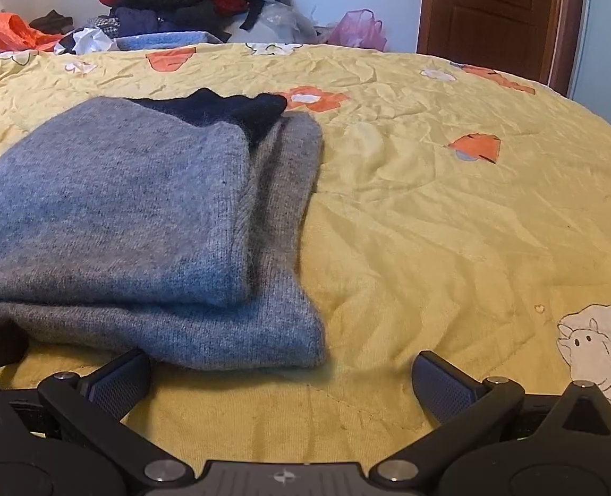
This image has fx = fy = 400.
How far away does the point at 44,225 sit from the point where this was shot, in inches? About 7.1 in.
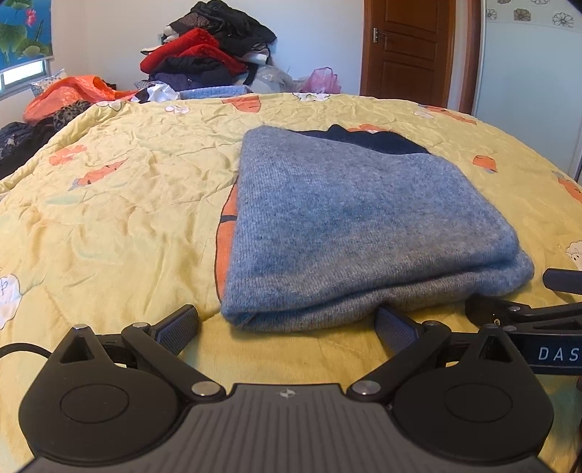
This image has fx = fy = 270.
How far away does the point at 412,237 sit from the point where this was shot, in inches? About 6.8 in.
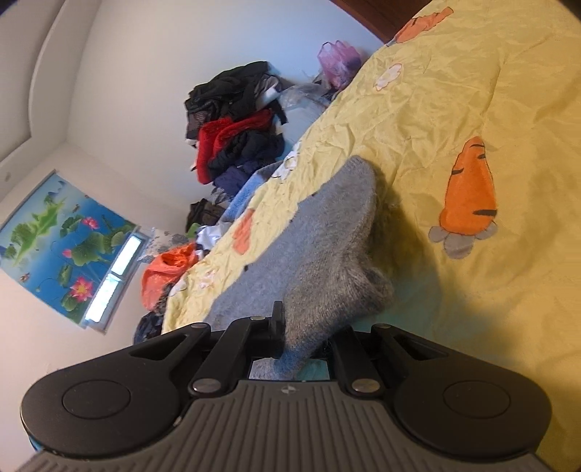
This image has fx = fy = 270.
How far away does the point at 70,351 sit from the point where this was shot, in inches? About 62.0 in.
